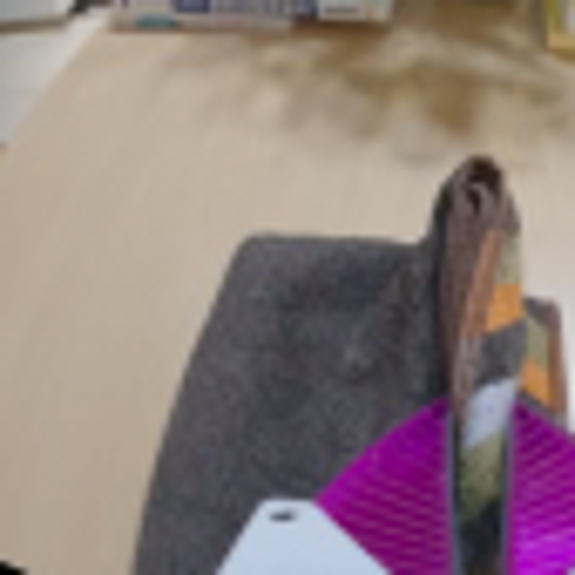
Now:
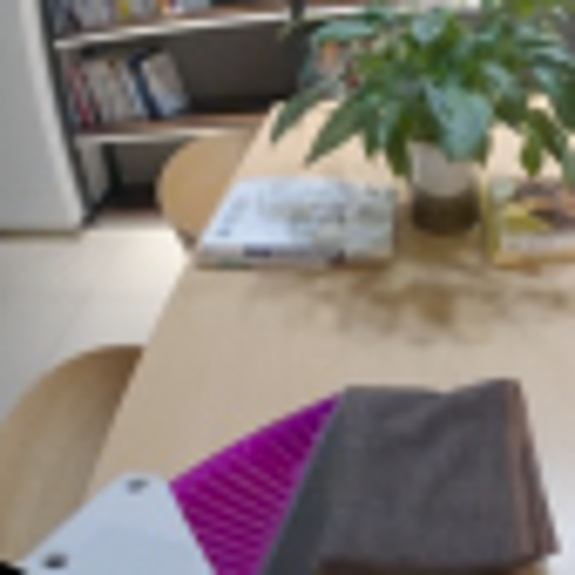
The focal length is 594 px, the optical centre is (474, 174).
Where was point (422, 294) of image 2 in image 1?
[432, 81]
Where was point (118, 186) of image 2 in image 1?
out of view
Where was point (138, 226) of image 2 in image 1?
hidden
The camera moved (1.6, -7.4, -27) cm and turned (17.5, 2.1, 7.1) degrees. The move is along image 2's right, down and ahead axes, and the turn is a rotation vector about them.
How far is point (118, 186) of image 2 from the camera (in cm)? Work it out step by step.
Same point in image 1: out of view, so can't triangulate
Depth by eye: about 246.4 cm
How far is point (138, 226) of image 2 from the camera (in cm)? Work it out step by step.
Same point in image 1: hidden, so can't triangulate
Depth by eye: about 222.4 cm
